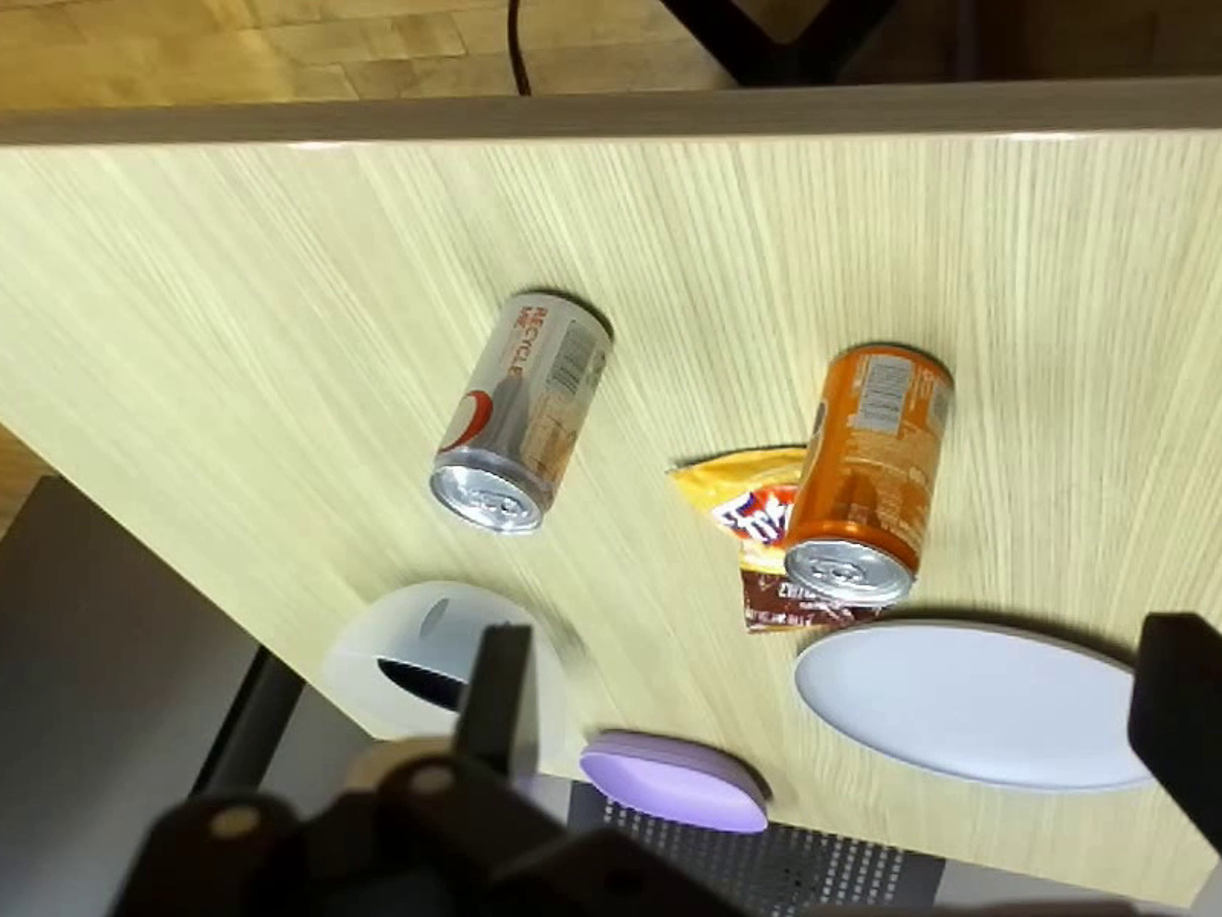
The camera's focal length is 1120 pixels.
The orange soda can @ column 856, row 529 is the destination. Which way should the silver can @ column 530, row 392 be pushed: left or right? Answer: right
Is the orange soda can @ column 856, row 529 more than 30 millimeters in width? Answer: Yep.
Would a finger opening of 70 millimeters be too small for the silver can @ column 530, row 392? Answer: Nope.
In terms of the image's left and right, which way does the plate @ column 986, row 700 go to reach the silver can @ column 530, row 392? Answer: left
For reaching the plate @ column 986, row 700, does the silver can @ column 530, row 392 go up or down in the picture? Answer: down
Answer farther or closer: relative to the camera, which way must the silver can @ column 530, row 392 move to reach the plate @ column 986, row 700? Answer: farther
